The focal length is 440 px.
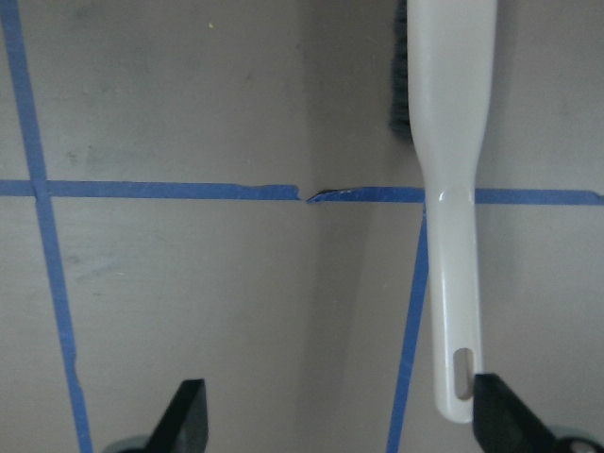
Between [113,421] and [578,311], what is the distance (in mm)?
349

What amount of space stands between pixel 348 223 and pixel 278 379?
0.13m

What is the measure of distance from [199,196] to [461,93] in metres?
0.16

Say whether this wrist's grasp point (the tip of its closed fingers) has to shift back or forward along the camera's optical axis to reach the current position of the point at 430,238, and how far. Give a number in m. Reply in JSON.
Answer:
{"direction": "forward", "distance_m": 0.052}

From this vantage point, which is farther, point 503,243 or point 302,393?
point 302,393

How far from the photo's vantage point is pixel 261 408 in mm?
329

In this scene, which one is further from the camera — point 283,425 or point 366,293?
point 283,425

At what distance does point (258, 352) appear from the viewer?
0.31m

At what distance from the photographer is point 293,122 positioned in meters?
0.25

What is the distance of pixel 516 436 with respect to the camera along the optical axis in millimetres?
115

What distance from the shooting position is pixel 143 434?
0.33 m

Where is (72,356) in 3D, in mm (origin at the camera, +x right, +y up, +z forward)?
(-161, -89, 305)

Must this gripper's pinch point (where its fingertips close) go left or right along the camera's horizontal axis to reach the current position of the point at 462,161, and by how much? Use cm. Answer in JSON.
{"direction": "right", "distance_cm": 6.4}

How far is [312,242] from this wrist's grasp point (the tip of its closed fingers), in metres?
0.13

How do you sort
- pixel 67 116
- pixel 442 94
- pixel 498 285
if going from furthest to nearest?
1. pixel 498 285
2. pixel 67 116
3. pixel 442 94

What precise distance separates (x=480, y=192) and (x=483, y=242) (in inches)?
1.35

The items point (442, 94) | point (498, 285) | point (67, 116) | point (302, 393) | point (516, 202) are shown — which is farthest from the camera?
point (302, 393)

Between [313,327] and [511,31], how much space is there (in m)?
0.22

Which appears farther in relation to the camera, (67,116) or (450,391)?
(67,116)

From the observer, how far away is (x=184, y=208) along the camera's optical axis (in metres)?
0.27

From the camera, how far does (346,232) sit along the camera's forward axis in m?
0.28

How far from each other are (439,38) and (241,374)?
9.84 inches

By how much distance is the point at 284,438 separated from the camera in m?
0.34

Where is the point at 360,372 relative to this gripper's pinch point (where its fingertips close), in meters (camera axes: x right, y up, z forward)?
(0.030, -0.048, 0.161)

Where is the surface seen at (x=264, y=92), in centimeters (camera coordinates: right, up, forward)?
(-2.2, 7.6, 24.7)

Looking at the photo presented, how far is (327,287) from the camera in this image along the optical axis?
295 mm

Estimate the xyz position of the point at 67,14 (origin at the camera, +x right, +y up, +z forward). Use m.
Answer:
(-0.123, 0.112, 0.228)
